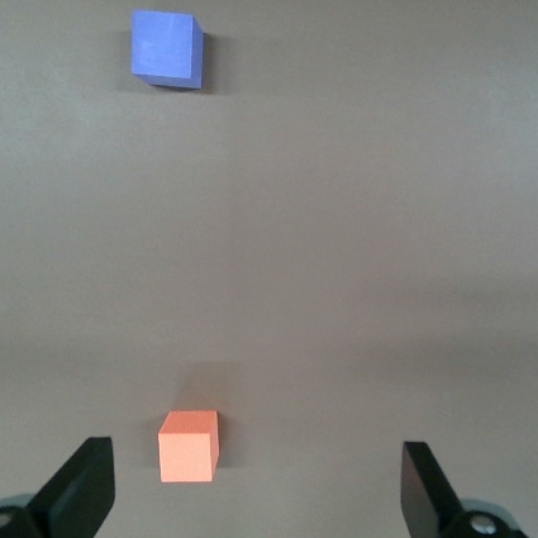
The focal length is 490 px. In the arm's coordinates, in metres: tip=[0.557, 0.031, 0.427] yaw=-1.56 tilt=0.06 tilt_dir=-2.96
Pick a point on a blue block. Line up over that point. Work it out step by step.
Blue block: pixel (166, 38)
Spot straight below the gripper: (278, 260)
Error right in the image ~ -0.105 m
Error up in the image ~ 0.233 m
Image right, in the arm's axes = (cos(yaw), sin(yaw)) = (cos(-1.56), sin(-1.56)) = (0.011, -1.000)
Image up, in the arm's axes = (-sin(yaw), cos(yaw)) = (1.000, 0.011)
Move = error right * image right + error up * image up = -0.105 * (0.011, -1.000) + 0.233 * (1.000, 0.011) = (0.232, 0.108) m
Target = tip + move = (0.557, 0.031) + (0.232, 0.108) = (0.789, 0.139) m
Distance to move = sqrt(0.232**2 + 0.108**2) = 0.256 m
Lined up before the move (within 0.02 m)? 0.256 >= 0.02, so no
